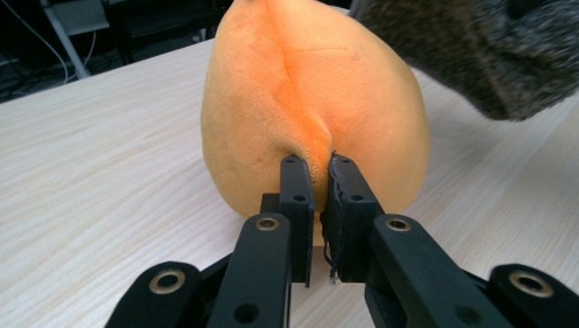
Operator: Which is nearer to us in this shot, the spot at pixel column 150, row 51 or the orange plush at column 314, row 103?
Robot: The orange plush at column 314, row 103.
Operator: Compute the norm of the vector from the spot at pixel column 396, row 175 to the grey furry cloth at column 477, row 47.
Robot: 11.0cm.
Operator: Estimate the camera's range to the grey furry cloth at column 477, row 47.
Robot: 16.7cm.
Operator: Tell me: the spot at pixel column 153, row 233 or the spot at pixel column 272, row 135, which is nearer the camera?
Robot: The spot at pixel column 272, row 135.
